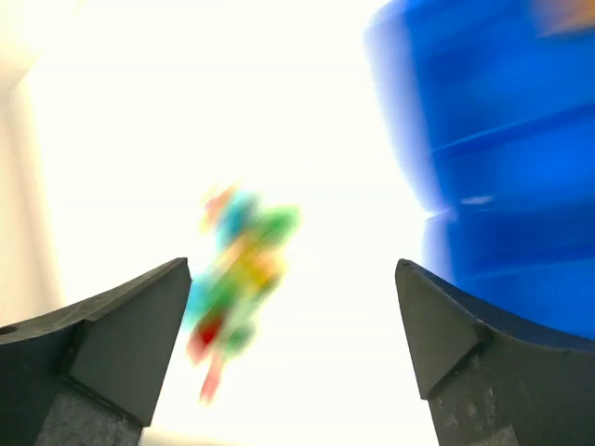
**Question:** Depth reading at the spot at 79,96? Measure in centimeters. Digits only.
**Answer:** 61.5

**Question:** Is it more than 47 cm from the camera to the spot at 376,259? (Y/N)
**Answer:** N

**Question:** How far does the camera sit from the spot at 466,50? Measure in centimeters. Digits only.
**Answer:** 26.6

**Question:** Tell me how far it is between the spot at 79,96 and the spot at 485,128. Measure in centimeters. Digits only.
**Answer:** 64.2

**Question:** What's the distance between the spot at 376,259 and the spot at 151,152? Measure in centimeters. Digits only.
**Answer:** 35.6

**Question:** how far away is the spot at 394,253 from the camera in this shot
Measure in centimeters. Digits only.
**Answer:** 31.5

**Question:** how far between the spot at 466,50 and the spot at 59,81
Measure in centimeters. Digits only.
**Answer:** 69.6

